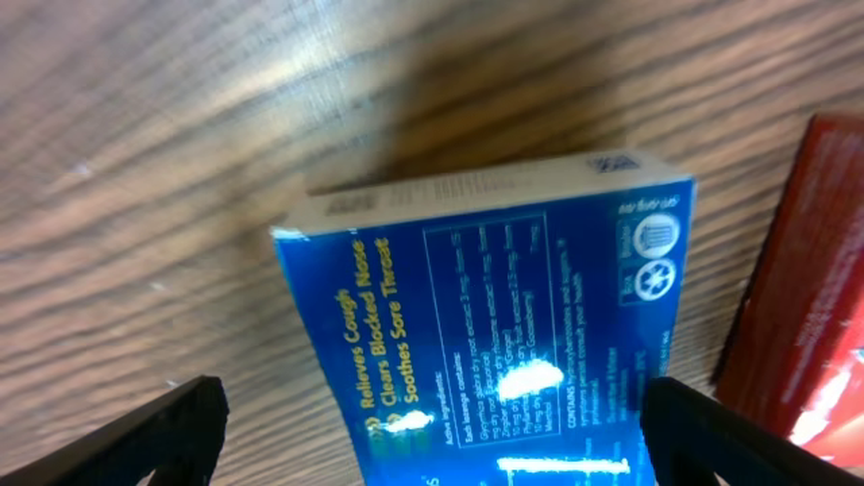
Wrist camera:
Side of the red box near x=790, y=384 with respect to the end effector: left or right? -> Right
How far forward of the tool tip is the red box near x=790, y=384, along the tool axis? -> Roughly 0.6 inches
